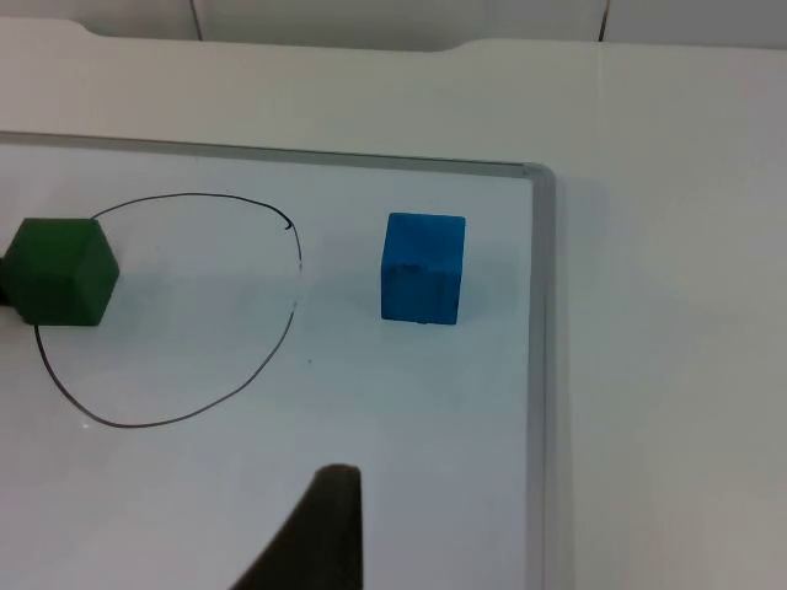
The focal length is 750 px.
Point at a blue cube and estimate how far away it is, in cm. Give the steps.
Location: (424, 269)
Edge pixels: (418, 322), (425, 215)
Span in the image = √((425 − 418)² + (322 − 215)²) = 107 px
Physical span ≈ 6.8 cm
Distance from the camera = focal length × physical span / span in the image = 750 × 6.8 / 107 = 47.7 cm
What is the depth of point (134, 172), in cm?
58.9
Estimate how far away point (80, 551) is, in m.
0.388
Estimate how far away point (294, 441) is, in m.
0.427
